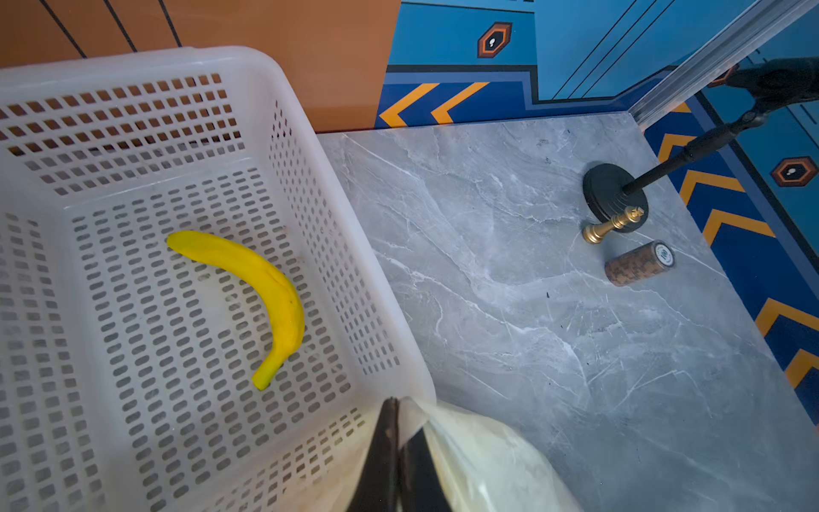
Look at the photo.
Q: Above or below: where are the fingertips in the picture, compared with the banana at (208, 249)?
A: below
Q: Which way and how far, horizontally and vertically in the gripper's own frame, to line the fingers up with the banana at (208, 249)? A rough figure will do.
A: 18 centimeters left / 3 centimeters down
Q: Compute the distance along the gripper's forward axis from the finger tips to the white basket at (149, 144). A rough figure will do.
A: 23 centimeters
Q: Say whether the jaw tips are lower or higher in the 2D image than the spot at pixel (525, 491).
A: higher
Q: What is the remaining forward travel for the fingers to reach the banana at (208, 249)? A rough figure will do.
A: 17 centimeters
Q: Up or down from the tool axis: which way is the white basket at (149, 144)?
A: up
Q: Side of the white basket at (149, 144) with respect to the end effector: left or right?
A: left
